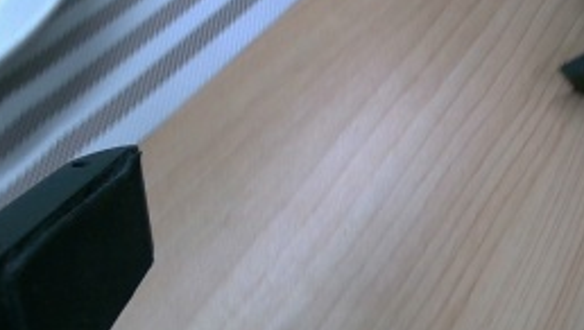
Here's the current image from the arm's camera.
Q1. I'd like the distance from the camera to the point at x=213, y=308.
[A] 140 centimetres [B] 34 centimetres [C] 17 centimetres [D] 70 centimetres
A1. [C]

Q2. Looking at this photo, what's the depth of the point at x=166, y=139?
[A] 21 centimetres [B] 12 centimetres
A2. [A]

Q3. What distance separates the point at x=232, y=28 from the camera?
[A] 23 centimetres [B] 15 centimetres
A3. [A]

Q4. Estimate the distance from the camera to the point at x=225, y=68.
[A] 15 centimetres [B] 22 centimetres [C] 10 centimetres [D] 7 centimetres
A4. [B]

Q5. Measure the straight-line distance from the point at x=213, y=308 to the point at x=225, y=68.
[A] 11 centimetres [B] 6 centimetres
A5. [A]

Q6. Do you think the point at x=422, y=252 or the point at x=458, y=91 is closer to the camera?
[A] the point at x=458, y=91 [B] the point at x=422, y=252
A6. [B]

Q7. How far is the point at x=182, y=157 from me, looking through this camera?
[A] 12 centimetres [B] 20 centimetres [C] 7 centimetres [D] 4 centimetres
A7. [B]

